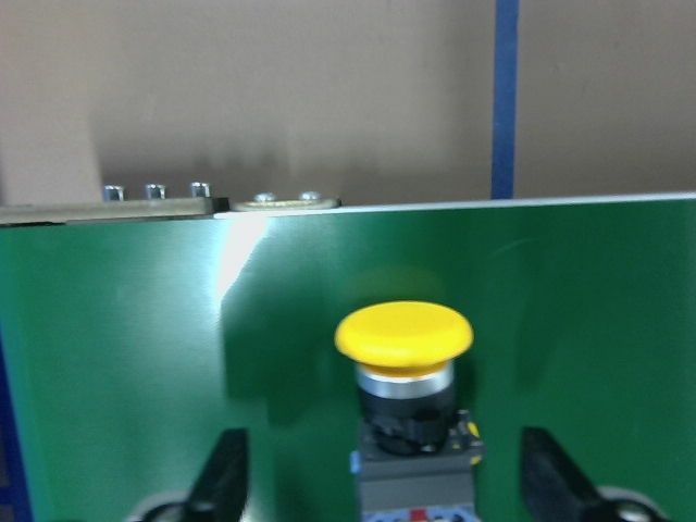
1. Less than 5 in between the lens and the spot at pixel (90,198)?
No
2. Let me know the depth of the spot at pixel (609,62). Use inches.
~8.6 in
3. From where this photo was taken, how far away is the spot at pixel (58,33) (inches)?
~8.6 in
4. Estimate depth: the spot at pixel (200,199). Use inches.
~6.4 in
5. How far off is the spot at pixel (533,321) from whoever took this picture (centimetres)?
~16.7 cm
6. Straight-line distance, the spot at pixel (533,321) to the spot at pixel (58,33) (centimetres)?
~22.8 cm
